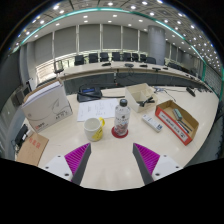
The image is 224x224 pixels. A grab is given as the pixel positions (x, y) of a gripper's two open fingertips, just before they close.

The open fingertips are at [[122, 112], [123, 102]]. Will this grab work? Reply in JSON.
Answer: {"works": true}

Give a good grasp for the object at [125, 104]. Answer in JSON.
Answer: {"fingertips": [[113, 105], [132, 107]]}

